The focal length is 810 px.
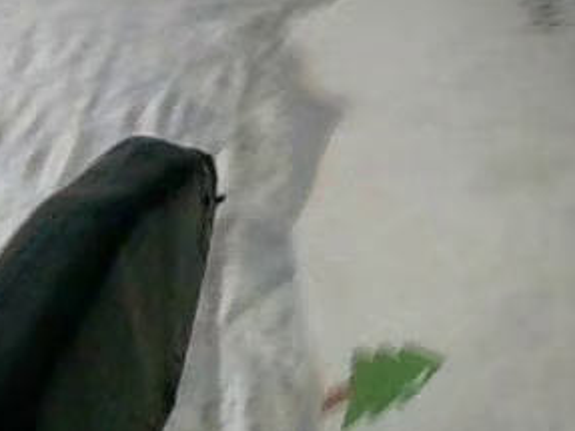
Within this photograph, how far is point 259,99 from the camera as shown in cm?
76.5

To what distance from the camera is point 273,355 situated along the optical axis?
0.527 meters

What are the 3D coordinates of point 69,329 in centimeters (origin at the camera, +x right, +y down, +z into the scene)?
(-1.7, 0.9, 7.1)

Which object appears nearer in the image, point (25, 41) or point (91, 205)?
point (91, 205)

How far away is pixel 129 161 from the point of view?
89 mm

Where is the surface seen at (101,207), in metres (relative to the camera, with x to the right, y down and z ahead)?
(-0.017, -0.001, 0.081)

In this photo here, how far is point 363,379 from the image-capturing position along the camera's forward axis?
359 millimetres

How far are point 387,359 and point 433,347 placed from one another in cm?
2.3

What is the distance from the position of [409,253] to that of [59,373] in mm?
329

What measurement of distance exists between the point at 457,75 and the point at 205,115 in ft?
1.077

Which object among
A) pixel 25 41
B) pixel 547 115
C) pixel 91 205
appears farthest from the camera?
pixel 25 41

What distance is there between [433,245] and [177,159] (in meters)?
0.303

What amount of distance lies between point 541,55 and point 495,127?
0.072 m

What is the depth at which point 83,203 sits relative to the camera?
81 millimetres

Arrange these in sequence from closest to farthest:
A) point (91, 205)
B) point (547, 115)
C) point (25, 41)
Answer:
1. point (91, 205)
2. point (547, 115)
3. point (25, 41)

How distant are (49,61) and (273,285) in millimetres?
407

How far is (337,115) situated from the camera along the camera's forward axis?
1.685ft

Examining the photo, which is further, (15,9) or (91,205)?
(15,9)

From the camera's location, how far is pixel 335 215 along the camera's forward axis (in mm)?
451

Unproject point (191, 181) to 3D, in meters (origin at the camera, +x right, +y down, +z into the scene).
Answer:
(-0.010, -0.004, 0.094)

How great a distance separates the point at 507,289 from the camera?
0.344m

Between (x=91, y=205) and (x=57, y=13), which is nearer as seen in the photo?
(x=91, y=205)

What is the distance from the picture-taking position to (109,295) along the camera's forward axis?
3.02 inches
